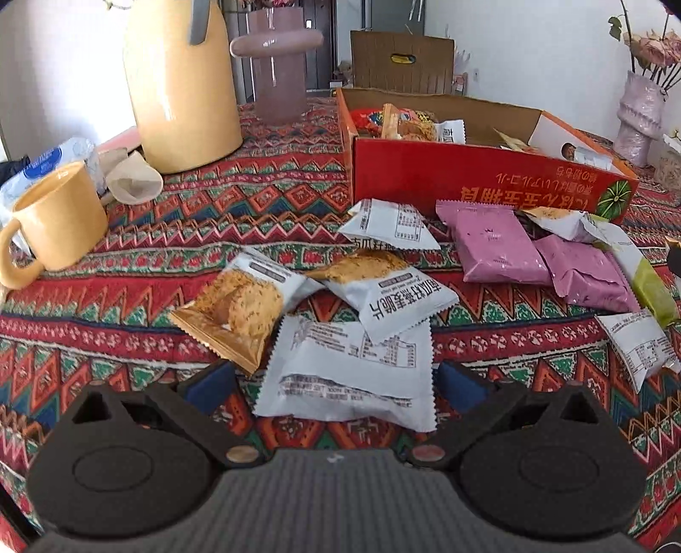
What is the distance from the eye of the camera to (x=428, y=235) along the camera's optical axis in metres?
0.189

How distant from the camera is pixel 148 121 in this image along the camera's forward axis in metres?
0.293

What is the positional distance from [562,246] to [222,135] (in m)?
0.380

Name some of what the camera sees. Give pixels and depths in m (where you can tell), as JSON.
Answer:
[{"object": "yellow mug", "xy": [60, 221]}, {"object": "counter", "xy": [170, 204], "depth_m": 0.285}, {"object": "green-ended packet", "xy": [651, 285]}, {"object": "red cardboard box", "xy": [468, 170], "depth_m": 0.218}, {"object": "golden-fronted packet", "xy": [238, 311], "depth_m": 0.166}, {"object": "tall yellow jug", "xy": [183, 85], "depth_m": 0.273}]

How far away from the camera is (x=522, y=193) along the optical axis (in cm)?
23.2

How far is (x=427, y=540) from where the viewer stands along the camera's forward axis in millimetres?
36

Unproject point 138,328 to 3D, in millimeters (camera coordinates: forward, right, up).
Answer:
(177, -130, -29)

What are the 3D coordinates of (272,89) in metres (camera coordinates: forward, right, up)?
(0.425, -0.101, 0.303)

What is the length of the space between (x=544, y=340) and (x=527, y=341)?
0.043ft

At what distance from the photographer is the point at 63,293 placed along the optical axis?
0.656ft

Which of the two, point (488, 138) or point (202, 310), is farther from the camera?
point (488, 138)

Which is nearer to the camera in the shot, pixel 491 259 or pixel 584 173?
pixel 491 259

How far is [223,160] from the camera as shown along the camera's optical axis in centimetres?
35.7

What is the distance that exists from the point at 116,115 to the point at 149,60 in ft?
8.863

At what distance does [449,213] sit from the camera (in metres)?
0.235

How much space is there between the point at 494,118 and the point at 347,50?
430.7 centimetres

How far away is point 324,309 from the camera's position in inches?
7.32

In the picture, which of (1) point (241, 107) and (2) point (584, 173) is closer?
(2) point (584, 173)
